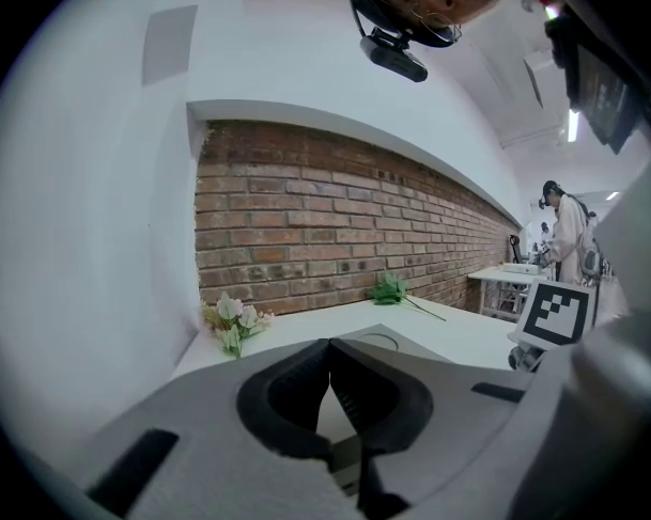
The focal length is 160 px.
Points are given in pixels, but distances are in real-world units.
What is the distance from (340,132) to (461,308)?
1429 mm

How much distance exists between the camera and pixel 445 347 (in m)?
0.286

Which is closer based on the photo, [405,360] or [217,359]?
[405,360]

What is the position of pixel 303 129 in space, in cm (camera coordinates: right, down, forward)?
(-8.9, -51.4, 52.8)

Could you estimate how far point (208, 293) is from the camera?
0.439 meters

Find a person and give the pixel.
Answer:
(569,230)

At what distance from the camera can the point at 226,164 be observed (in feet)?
1.447

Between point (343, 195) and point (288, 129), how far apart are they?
341 mm

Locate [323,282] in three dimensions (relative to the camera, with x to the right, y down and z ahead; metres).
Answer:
(-0.008, 0.082, 0.582)

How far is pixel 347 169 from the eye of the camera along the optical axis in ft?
1.995

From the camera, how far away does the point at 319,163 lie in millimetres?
562

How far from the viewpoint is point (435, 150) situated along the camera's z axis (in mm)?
617

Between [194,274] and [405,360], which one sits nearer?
[405,360]

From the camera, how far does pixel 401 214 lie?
2.374 ft

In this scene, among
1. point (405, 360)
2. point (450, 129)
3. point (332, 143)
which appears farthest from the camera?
point (450, 129)

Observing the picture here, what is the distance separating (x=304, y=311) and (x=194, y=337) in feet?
1.169

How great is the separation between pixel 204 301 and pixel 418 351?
1.895ft

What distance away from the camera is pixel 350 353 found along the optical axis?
3.21 inches
